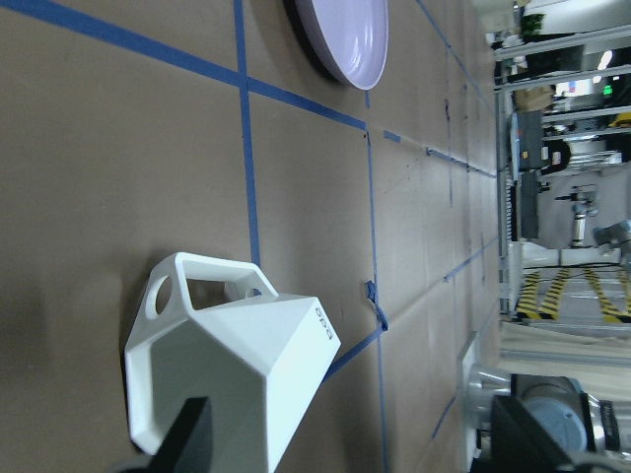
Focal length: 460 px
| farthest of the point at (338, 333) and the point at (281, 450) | The point at (338, 333) |
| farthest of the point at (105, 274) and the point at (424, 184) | The point at (424, 184) |
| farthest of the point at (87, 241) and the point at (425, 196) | The point at (425, 196) |
